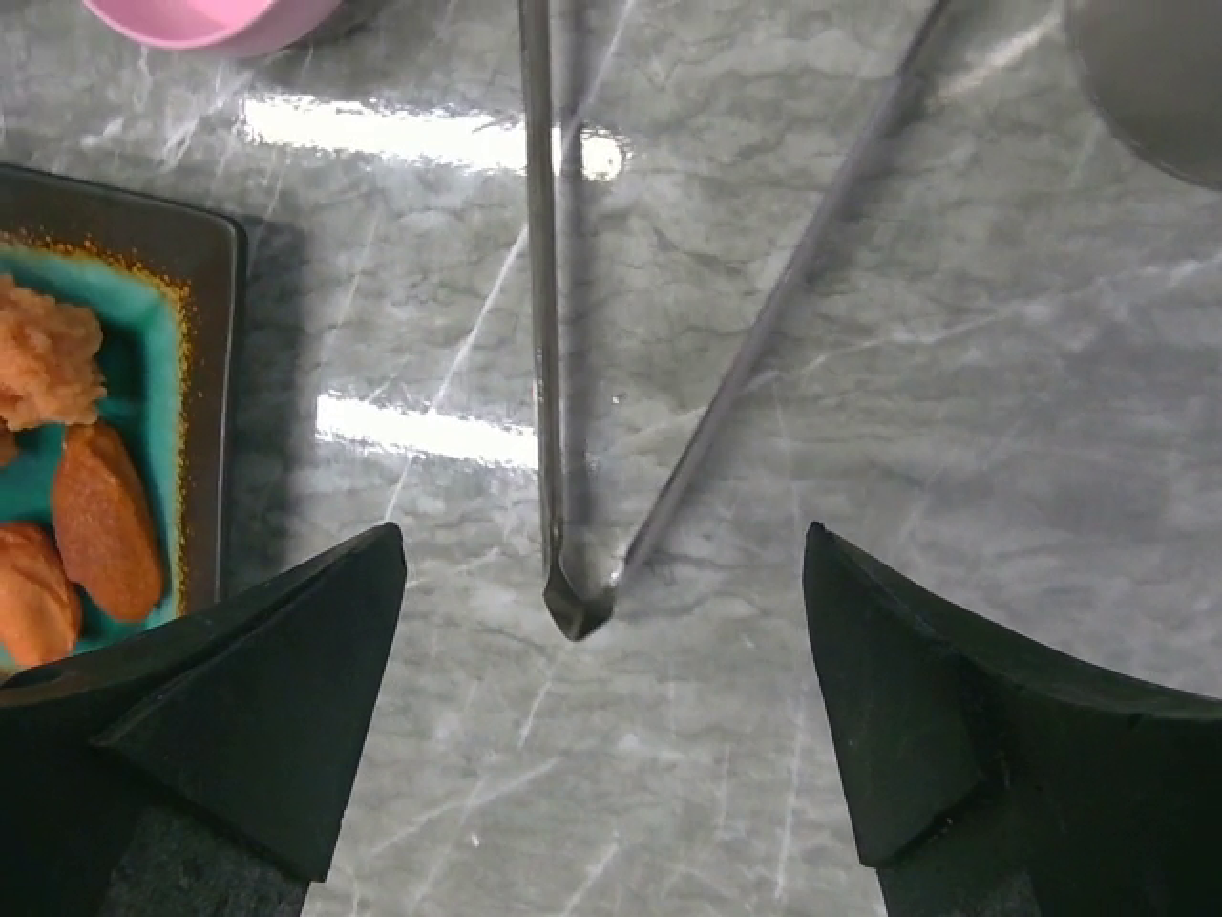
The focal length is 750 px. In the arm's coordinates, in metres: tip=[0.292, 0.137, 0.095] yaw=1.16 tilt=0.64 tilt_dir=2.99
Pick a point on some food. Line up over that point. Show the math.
Food: at (86, 535)
Spot straight below the gripper: (663, 446)
Gap right in the image ~ -0.186 m
Gap up in the image ~ -0.031 m
Image right, in the arm's axes = (cos(yaw), sin(yaw)) = (cos(1.16), sin(1.16)) = (0.399, 0.917)
Image up, in the arm's axes = (-sin(yaw), cos(yaw)) = (-0.917, 0.399)
Move = gap right * image right + gap up * image up = -0.186 * (0.399, 0.917) + (-0.031) * (-0.917, 0.399) = (-0.046, -0.183) m
Target = tip + move = (0.292, 0.137) + (-0.046, -0.183) = (0.246, -0.046) m
Distance to move = sqrt((-0.046)**2 + (-0.183)**2) = 0.189 m
Lined up before moving (within 0.02 m)? 0.189 >= 0.02, so no
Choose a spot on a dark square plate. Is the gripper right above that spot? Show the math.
Dark square plate: at (210, 344)
Spot straight below the gripper: (663, 446)
Gap right in the image ~ -0.135 m
Gap up in the image ~ 0.031 m
Image right, in the arm's axes = (cos(yaw), sin(yaw)) = (cos(1.16), sin(1.16)) = (0.399, 0.917)
Image up, in the arm's axes = (-sin(yaw), cos(yaw)) = (-0.917, 0.399)
Move = gap right * image right + gap up * image up = -0.135 * (0.399, 0.917) + 0.031 * (-0.917, 0.399) = (-0.082, -0.111) m
Target = tip + move = (0.292, 0.137) + (-0.082, -0.111) = (0.210, 0.026) m
Distance to move = sqrt((-0.082)**2 + (-0.111)**2) = 0.138 m
Lined up (within 0.02 m)? 0.138 >= 0.02, so no
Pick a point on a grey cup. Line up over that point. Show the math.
Grey cup: at (1156, 77)
Spot straight below the gripper: (663, 446)
Gap right in the image ~ 0.120 m
Gap up in the image ~ 0.099 m
Image right, in the arm's axes = (cos(yaw), sin(yaw)) = (cos(1.16), sin(1.16)) = (0.399, 0.917)
Image up, in the arm's axes = (-sin(yaw), cos(yaw)) = (-0.917, 0.399)
Move = gap right * image right + gap up * image up = 0.120 * (0.399, 0.917) + 0.099 * (-0.917, 0.399) = (-0.043, 0.150) m
Target = tip + move = (0.292, 0.137) + (-0.043, 0.150) = (0.249, 0.287) m
Distance to move = sqrt((-0.043)**2 + 0.150**2) = 0.156 m
Lined up before moving (within 0.02 m)? 0.156 >= 0.02, so no
